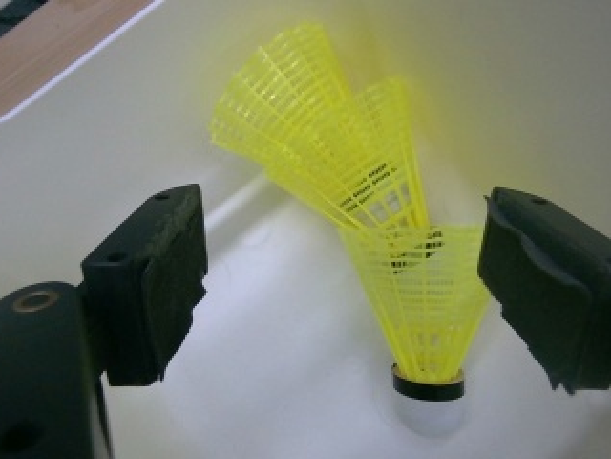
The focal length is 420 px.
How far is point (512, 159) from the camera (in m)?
0.191
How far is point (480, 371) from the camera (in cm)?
17.4
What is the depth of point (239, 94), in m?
0.154
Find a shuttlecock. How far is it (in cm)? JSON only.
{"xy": [325, 136], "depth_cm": 15.6}
